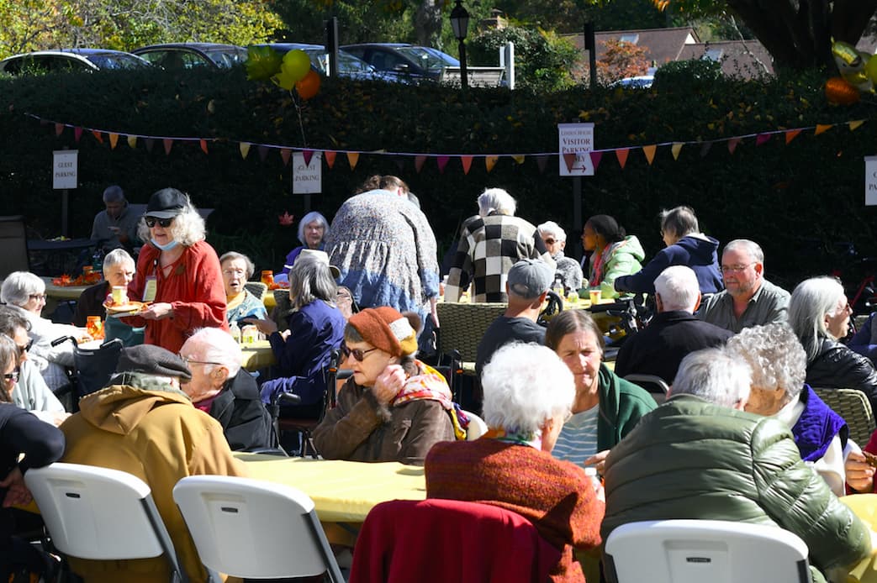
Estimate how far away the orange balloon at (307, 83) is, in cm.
1435.9
